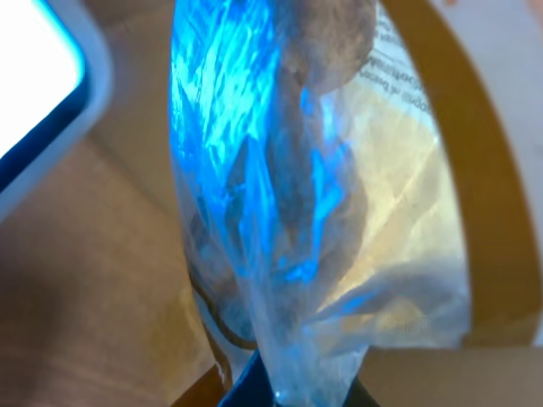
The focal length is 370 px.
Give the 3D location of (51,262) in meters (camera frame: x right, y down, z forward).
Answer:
(-0.110, 0.030, 0.193)

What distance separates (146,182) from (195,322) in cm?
12.0

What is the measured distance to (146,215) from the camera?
0.874 feet

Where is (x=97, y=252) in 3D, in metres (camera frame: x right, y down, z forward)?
(-0.101, 0.029, 0.222)

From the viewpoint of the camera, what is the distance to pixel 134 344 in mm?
236

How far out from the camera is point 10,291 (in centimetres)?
17.2

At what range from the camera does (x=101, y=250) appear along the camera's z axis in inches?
8.81

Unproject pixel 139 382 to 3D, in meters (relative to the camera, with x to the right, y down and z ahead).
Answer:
(-0.082, 0.113, 0.236)

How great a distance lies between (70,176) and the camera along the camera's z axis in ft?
0.696

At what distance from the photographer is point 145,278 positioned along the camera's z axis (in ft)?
0.839

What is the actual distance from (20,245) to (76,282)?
36 millimetres

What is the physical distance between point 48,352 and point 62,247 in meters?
0.051

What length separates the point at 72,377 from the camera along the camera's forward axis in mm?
194

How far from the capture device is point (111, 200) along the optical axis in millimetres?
238

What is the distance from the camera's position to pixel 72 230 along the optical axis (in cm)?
20.8

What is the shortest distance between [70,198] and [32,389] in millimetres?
95
